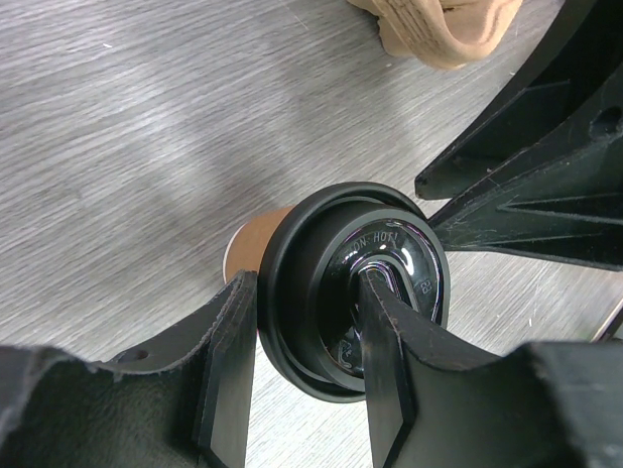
the moulded carrier seen at (438, 24) further than 40 centimeters from cam
(A) No (B) Yes
Answer: (A)
the black lid seen at (395, 257) further than 40 centimeters from cam
(A) No (B) Yes
Answer: (A)
the surface at (561, 332) further than 21 centimeters from cam
(A) Yes (B) No
Answer: (A)
the surface at (452, 113) further than 40 centimeters from cam
(A) No (B) Yes
Answer: (A)
the surface at (148, 105) further than 9 centimeters from cam
(A) No (B) Yes
Answer: (B)
the surface at (336, 200) further than 8 centimeters from cam
(A) No (B) Yes
Answer: (B)
